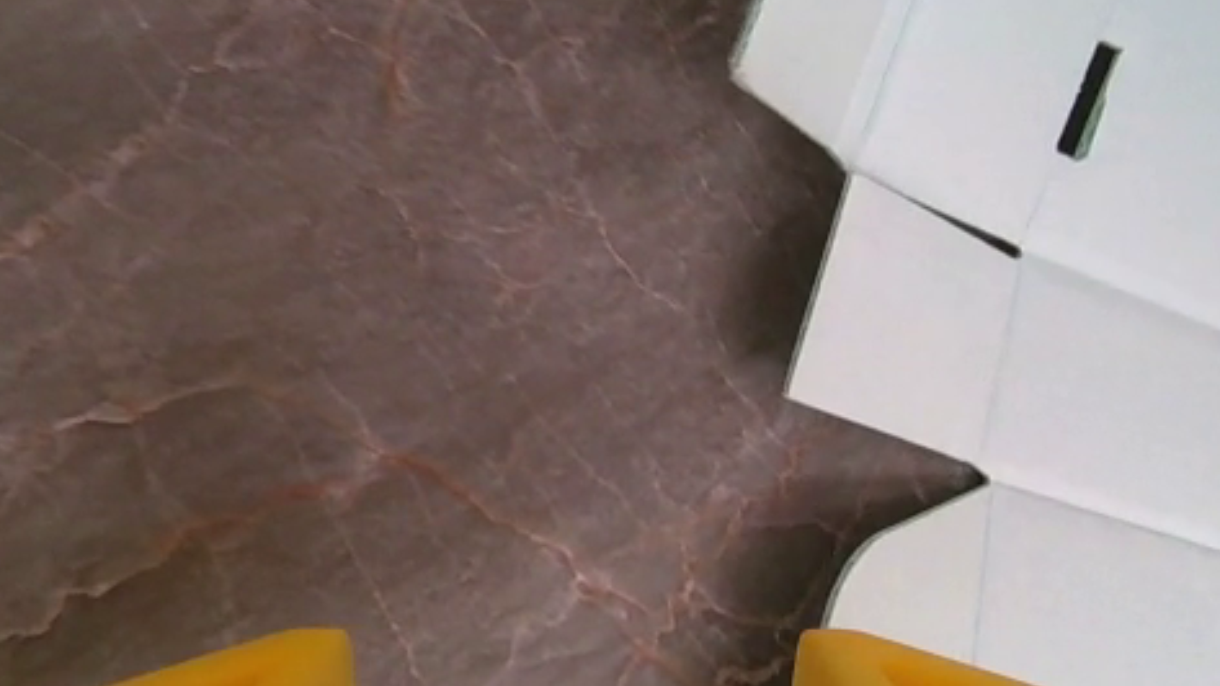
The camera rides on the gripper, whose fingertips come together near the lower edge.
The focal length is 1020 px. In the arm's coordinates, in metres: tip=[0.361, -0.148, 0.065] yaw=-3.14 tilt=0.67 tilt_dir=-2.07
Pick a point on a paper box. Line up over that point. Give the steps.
Paper box: pixel (1079, 1)
Going straight down, the gripper lands at: (442, 594)
Gap right in the image ≈ 0.103 m
Gap up in the image ≈ 0.093 m
Image right, in the arm's axes = (cos(yaw), sin(yaw)) = (cos(-3.14), sin(-3.14)) = (-1.000, -0.002)
Image up, in the arm's axes = (-sin(yaw), cos(yaw)) = (0.002, -1.000)
Move = gap right × image right + gap up × image up = 0.103 × (-1.000, -0.002) + 0.093 × (0.002, -1.000) = (-0.103, -0.093) m
New position = tip + move = (0.361, -0.148) + (-0.103, -0.093) = (0.258, -0.241) m
Distance to move = √((-0.103)² + (-0.093)²) = 0.139 m
Lined up to begin with (within 0.02 m)? 0.139 ≥ 0.02, so no
